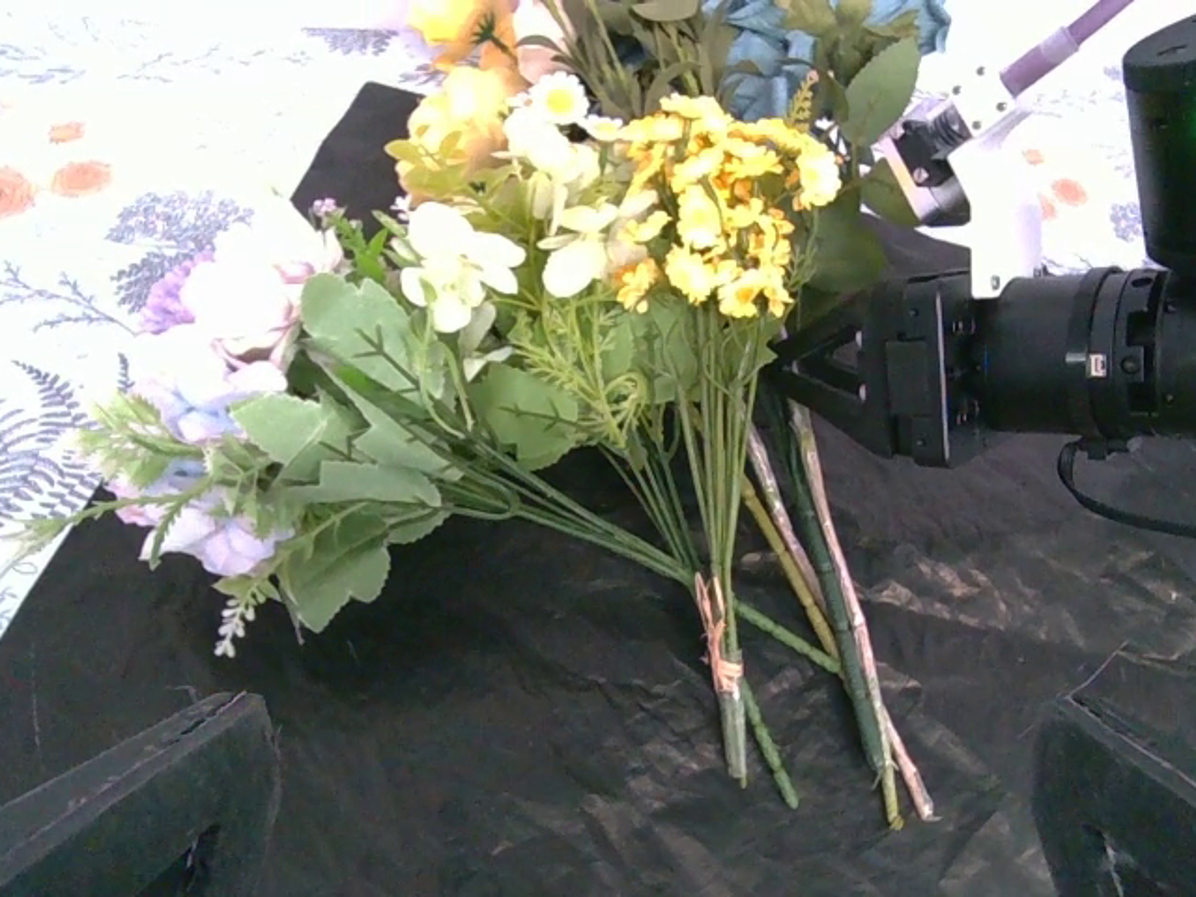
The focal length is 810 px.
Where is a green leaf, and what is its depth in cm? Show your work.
Pixel: (882, 85)
Endpoints: (841, 133), (919, 55)
Span in the image = √((919 − 841)² + (133 − 55)²) = 110 px
Physical span ≈ 5.1 cm
Depth = focal length × physical span ÷ span in the image = 810 × 5.1 ÷ 110 = 37.6 cm
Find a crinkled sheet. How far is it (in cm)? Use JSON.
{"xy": [17, 88], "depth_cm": 44.2}
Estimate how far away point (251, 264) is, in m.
0.249
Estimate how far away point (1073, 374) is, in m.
0.262
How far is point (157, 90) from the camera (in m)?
0.460
